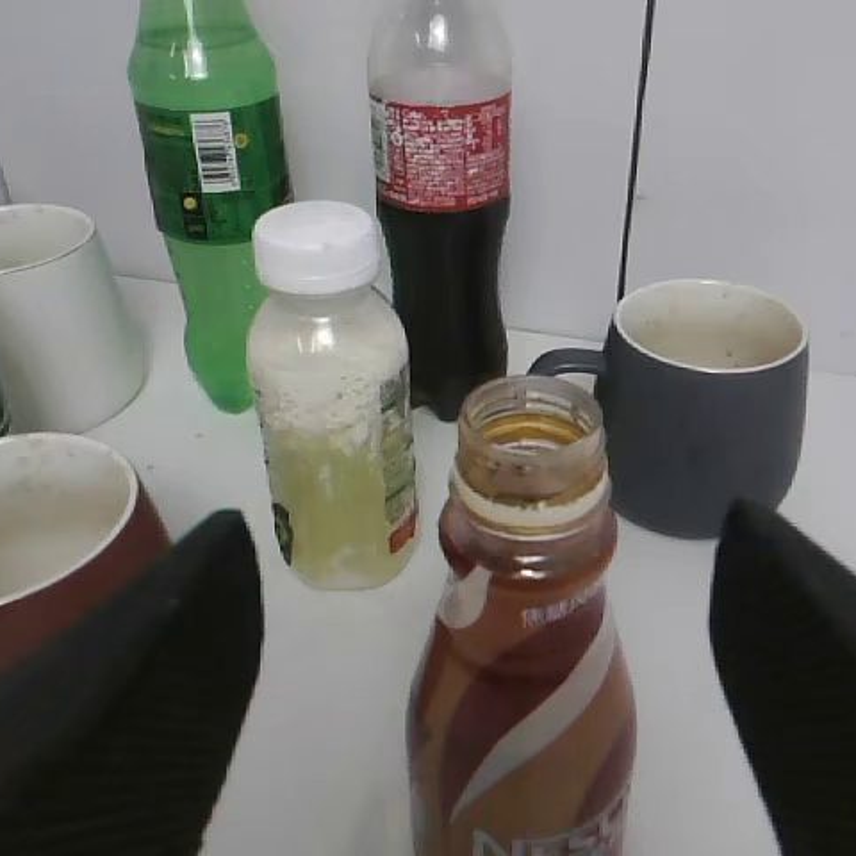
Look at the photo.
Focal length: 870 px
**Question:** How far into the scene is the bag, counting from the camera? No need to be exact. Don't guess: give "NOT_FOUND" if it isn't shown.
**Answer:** NOT_FOUND

**Question:** Find the coffee bottle and give the pixel. Don't guess: give "NOT_FOUND" if it isn't shown.
**Answer:** column 525, row 660

